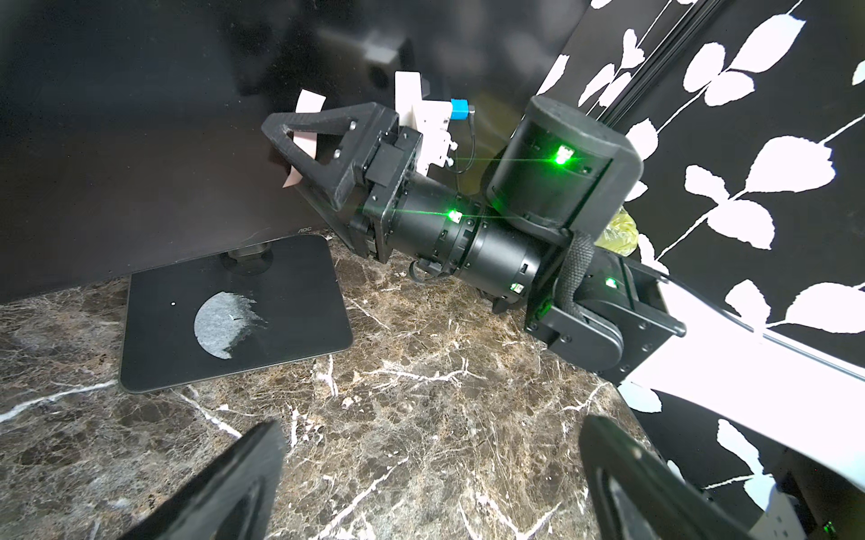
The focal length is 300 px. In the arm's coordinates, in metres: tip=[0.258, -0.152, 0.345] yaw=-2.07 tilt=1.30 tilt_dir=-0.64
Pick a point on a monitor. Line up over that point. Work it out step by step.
Monitor: pixel (118, 118)
Where the gripper would land: below the image
Error right in the image ≈ -0.173 m
Error up in the image ≈ 0.144 m
Image right, in the arm's axes = (cos(yaw), sin(yaw)) = (cos(-2.07), sin(-2.07)) = (-0.479, -0.878)
Image up, in the arm's axes = (-sin(yaw), cos(yaw)) = (0.878, -0.479)
Move = error right × image right + error up × image up = -0.173 × (-0.479, -0.878) + 0.144 × (0.878, -0.479) = (0.209, 0.083) m
New position = tip + move = (0.258, -0.152) + (0.209, 0.083) = (0.467, -0.069) m
Length of the move = √(0.209² + 0.083²) = 0.225 m
Already lined up (within 0.02 m)? 0.225 ≥ 0.02, so no
